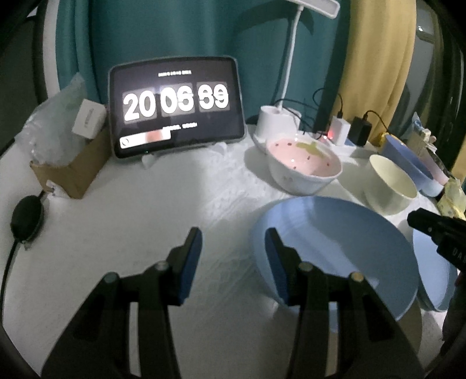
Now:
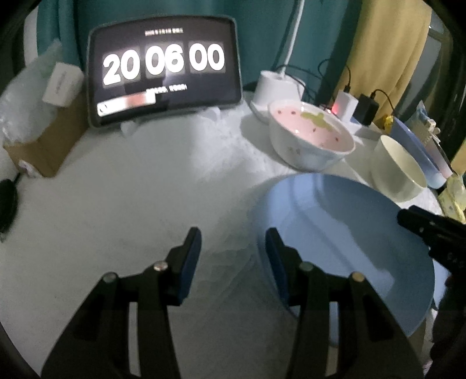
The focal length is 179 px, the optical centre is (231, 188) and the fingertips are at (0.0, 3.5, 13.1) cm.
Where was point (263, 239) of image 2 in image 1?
[262, 244]
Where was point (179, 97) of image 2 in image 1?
[191, 134]
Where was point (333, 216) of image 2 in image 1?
[323, 232]
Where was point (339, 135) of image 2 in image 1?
[330, 161]
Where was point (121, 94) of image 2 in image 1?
[140, 130]
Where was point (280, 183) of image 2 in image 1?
[277, 205]
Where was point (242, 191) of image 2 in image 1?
[245, 213]
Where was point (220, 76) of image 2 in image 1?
[225, 113]
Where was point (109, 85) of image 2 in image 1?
[129, 121]
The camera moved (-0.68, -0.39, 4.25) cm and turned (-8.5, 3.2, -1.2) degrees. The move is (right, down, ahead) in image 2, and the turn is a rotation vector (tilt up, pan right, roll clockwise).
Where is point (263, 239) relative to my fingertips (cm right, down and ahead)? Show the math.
Same point in image 1: (262, 244)
Lens distortion: too large to triangulate
Depth by eye ~ 12.3 cm
Right of the camera = (x - centre x) * depth / focal length = (263 - 231) * 12.3 / 179 = 2.2 cm
Down from the camera = (y - centre y) * depth / focal length = (239 - 188) * 12.3 / 179 = 3.5 cm
Offset = (right, down, depth) - fingertips = (2.2, 3.5, 12.3) - (0.0, 3.5, 13.1) = (2.2, 0.0, -0.8) cm
Would closing now pinch that exact spot? maybe
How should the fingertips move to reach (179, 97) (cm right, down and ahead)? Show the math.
Same point in image 1: (191, 134)
Lens distortion: too large to triangulate
Depth by eye ~ 23.6 cm
Right of the camera ~ -7.8 cm
Down from the camera ~ -13.6 cm
Offset = (right, down, depth) - fingertips = (-7.8, -13.6, 23.6) - (0.0, 3.5, 13.1) = (-7.8, -17.1, 10.5) cm
Would closing now pinch that exact spot? no
